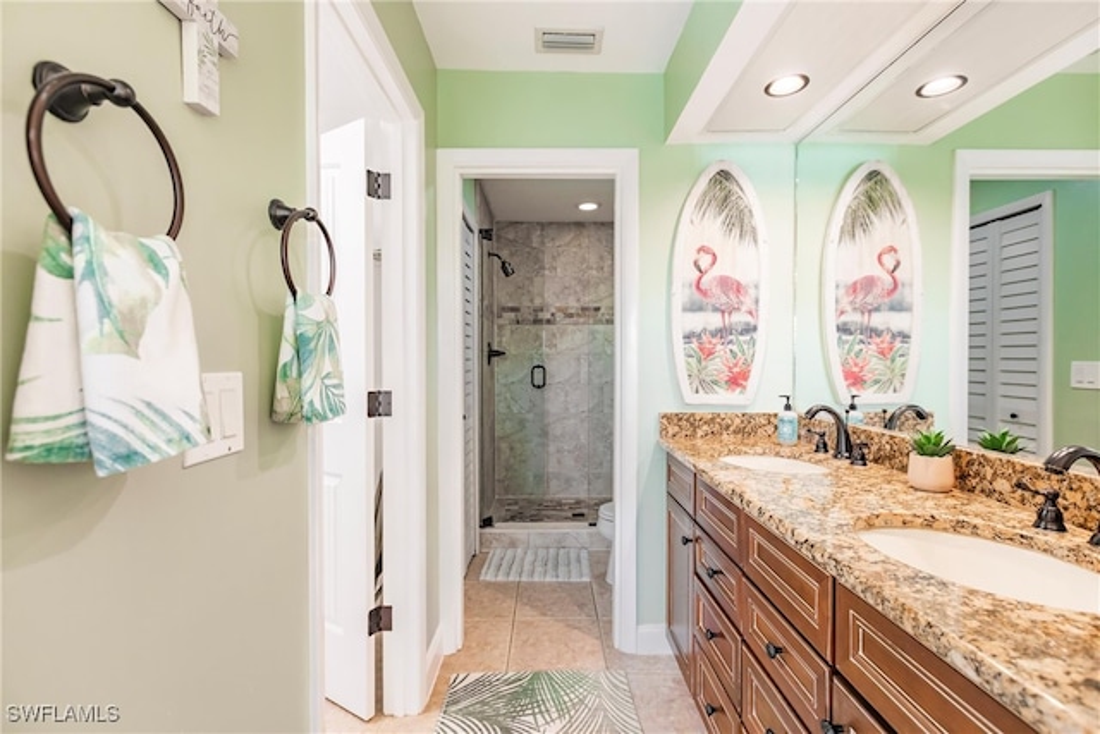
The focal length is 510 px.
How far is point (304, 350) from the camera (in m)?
0.89
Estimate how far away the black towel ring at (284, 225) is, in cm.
89.4
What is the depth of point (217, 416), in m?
0.77
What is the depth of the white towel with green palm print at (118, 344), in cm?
46.3
